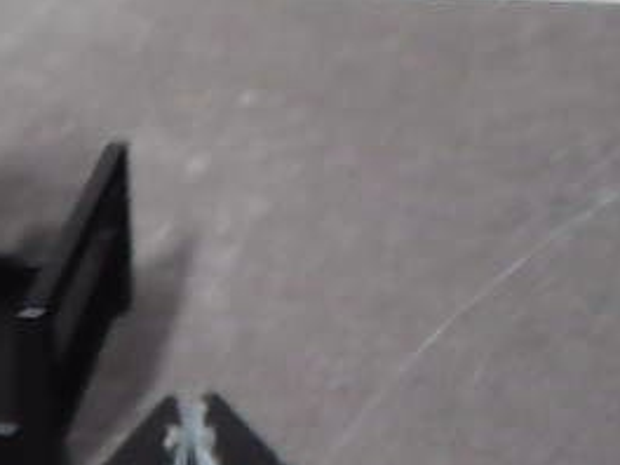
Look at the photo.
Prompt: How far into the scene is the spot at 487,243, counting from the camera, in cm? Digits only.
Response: 52.1

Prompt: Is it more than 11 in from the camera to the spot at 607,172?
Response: Yes.

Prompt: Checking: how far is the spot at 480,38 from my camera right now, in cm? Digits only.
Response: 73.5

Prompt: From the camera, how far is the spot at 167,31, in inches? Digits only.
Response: 28.6

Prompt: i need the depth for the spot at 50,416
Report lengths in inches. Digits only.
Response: 14.0

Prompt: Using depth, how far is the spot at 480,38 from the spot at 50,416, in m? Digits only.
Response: 0.472

